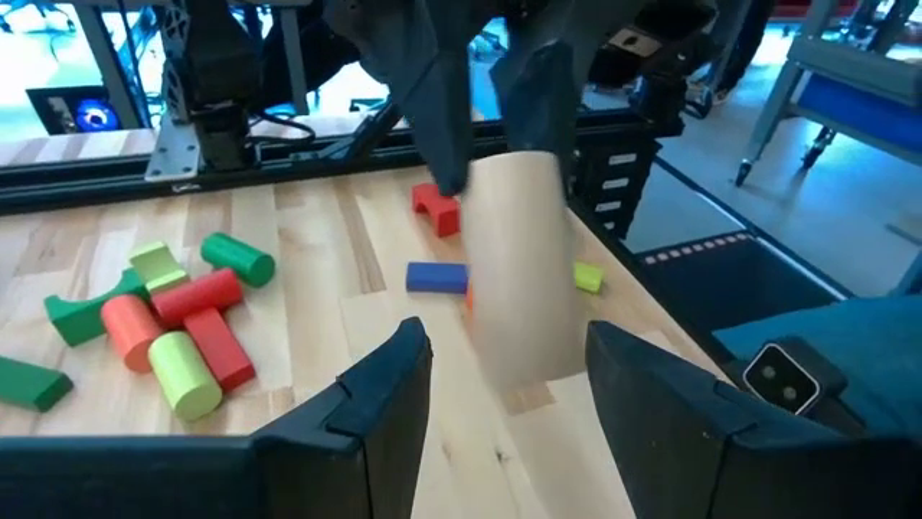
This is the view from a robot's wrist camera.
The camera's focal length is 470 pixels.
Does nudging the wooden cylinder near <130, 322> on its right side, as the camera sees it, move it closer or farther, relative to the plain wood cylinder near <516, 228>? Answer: farther
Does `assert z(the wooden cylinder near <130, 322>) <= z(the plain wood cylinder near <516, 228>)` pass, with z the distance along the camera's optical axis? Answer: no
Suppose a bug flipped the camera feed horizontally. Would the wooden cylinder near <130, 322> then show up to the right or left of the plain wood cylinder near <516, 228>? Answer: right
